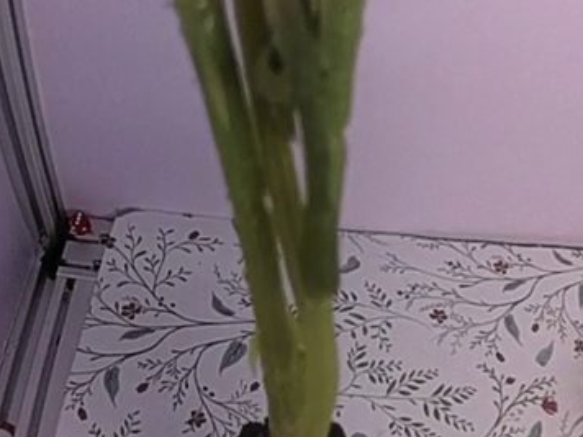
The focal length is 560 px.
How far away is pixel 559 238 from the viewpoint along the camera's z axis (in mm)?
543

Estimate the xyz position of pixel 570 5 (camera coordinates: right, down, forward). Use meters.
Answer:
(0.200, -0.147, 0.342)

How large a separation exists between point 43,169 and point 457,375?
391 millimetres

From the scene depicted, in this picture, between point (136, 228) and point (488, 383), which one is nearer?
point (488, 383)

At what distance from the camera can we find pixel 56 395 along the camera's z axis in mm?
388

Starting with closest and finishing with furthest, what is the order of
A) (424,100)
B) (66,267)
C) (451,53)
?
(451,53) < (424,100) < (66,267)

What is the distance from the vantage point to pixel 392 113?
16.59 inches

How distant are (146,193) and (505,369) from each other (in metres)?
0.35

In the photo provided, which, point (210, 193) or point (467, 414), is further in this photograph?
point (210, 193)

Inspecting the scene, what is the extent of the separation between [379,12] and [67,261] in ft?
1.12

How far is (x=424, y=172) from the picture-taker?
47.2 cm

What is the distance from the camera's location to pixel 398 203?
50.2 centimetres

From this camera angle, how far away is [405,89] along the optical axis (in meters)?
0.40

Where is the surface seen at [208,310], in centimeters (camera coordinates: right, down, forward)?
(-6.7, 7.6, 45.1)

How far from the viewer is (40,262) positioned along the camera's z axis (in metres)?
0.49

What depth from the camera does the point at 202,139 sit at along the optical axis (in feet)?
1.45

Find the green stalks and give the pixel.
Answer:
(303, 185)

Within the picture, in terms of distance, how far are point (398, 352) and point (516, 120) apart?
212 millimetres
